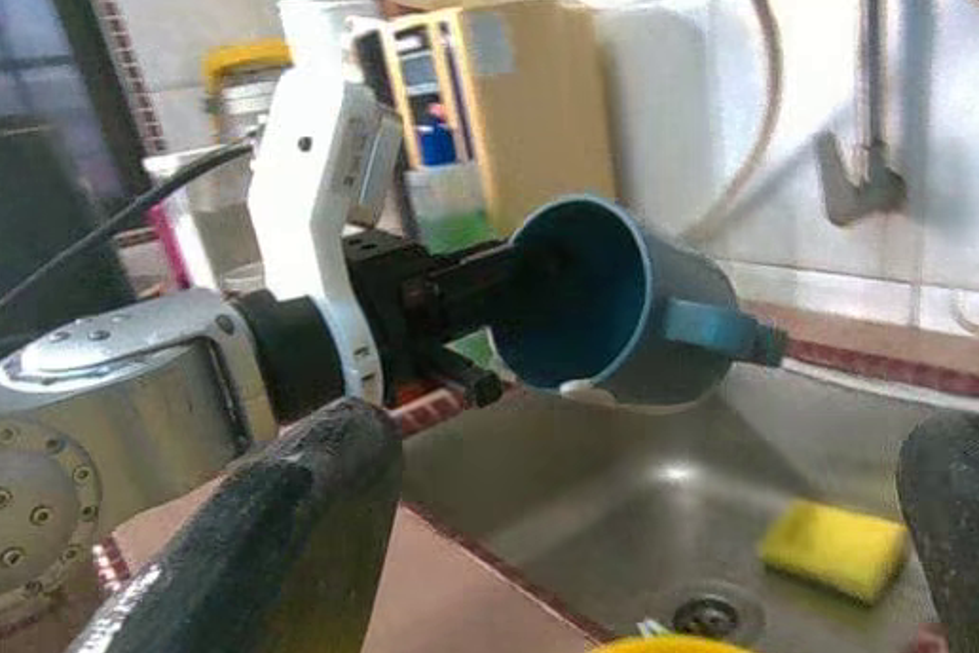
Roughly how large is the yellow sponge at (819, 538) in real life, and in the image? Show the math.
Physical size ≈ 9.9 cm
Edge pixels: (774, 522), (897, 568)
Size in the image = √((897 − 774)² + (568 − 522)²) = 131 px
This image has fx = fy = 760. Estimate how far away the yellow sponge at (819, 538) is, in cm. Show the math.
Depth = focal length × physical size ÷ size in the image = 760 × 9.9 ÷ 131 = 57.4 cm
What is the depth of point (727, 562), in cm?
63.3
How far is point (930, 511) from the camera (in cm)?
9.0
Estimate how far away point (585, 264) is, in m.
0.345
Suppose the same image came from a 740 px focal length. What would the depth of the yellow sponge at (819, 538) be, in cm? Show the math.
Depth = focal length × physical size ÷ size in the image = 740 × 9.9 ÷ 131 = 55.9 cm
